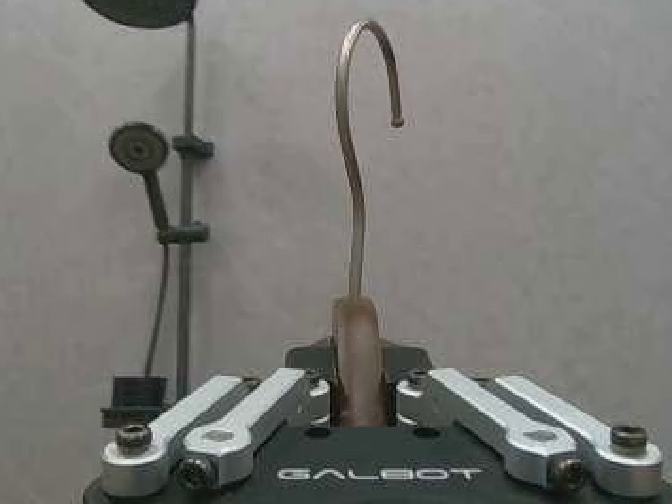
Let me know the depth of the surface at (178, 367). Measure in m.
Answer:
1.496 metres.
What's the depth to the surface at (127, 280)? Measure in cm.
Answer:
161.1 centimetres.
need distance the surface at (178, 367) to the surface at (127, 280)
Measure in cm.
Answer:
24.7 centimetres.
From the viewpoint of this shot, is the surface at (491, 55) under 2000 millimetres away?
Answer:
Yep.
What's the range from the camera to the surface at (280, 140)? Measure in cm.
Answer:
158.3 centimetres.
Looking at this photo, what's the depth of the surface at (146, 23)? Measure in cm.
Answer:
136.7 centimetres.
